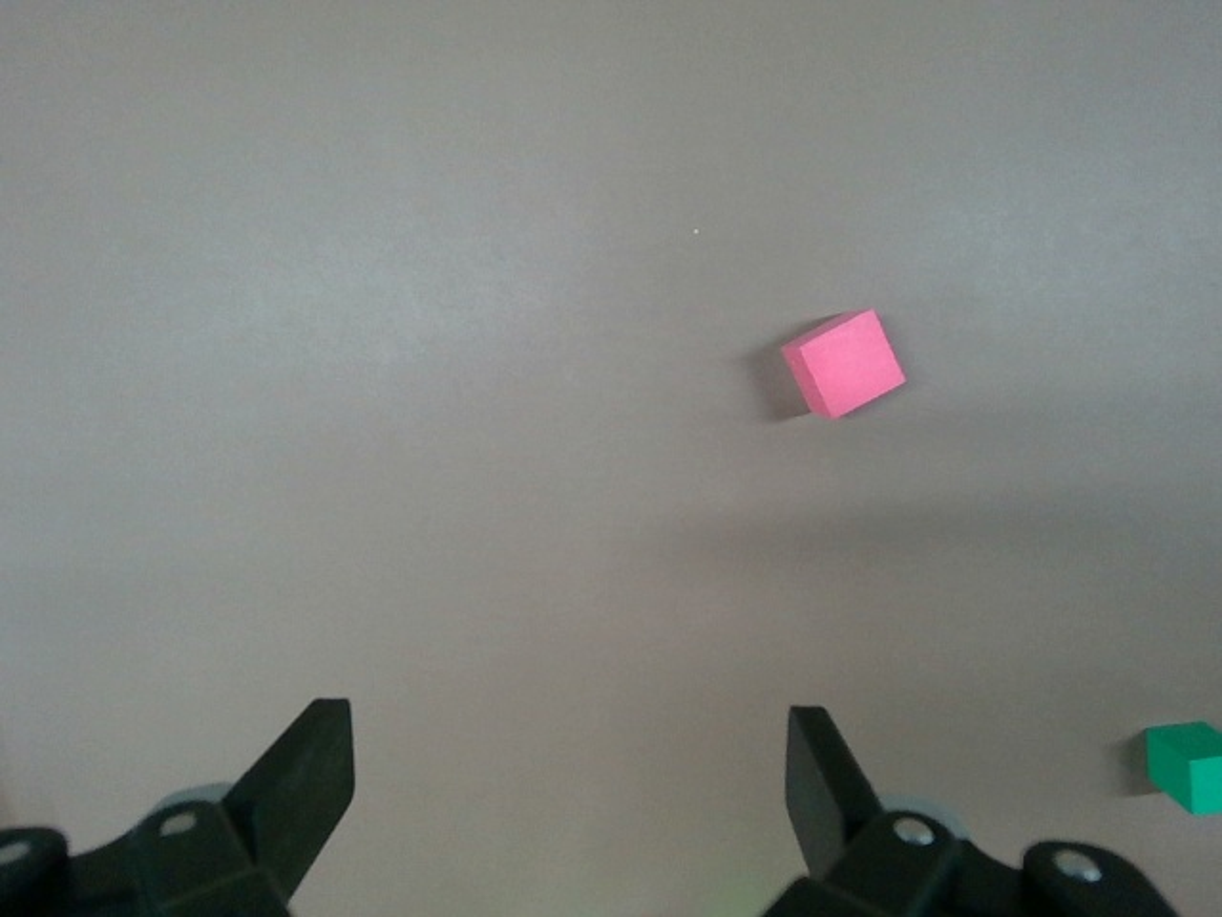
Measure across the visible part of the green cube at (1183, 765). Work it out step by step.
Actual span ≈ 6.5 cm
Edge pixels: (1183, 725), (1183, 805)
Span in pixels = 805 - 725 = 80 px
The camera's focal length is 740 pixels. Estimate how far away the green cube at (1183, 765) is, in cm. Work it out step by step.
Distance from the camera = focal length × actual span / span in pixels = 740 × 6.5 / 80 = 60.1 cm
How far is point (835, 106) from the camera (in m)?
0.561
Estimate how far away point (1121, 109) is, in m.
0.559
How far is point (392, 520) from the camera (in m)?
0.617
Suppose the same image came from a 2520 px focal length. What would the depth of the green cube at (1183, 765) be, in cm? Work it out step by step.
Distance from the camera = focal length × actual span / span in pixels = 2520 × 6.5 / 80 = 204.8 cm
